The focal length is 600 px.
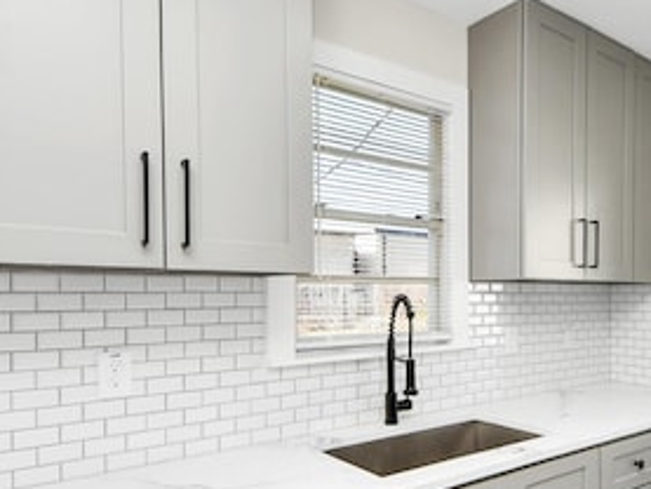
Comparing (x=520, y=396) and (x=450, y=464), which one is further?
(x=520, y=396)

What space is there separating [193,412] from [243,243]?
597 mm

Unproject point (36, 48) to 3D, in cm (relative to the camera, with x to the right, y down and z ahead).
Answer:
(-58, -40, 140)

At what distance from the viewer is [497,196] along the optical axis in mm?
2363

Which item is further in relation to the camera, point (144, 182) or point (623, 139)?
point (623, 139)

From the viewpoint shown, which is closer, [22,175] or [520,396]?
[22,175]

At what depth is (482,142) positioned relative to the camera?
244cm

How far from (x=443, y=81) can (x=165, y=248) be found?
57.1 inches

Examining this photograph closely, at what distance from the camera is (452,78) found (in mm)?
2494

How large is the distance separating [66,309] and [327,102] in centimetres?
111

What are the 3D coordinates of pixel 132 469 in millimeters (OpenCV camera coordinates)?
(-508, 624, 1757)

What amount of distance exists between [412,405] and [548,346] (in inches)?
35.2

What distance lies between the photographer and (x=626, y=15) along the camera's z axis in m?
2.34

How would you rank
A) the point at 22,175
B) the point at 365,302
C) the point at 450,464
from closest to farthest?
1. the point at 22,175
2. the point at 450,464
3. the point at 365,302

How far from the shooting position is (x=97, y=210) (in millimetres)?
1435

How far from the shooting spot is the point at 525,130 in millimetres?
2265

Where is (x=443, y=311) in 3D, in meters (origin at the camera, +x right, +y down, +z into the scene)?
(0.51, 0.29, 2.50)

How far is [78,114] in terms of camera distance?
4.69ft

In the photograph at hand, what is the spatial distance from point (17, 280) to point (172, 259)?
44cm

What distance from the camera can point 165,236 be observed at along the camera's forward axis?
150 centimetres

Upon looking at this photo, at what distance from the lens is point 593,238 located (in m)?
2.45

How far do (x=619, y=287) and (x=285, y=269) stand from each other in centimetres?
215

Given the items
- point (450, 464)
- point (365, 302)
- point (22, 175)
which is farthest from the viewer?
point (365, 302)
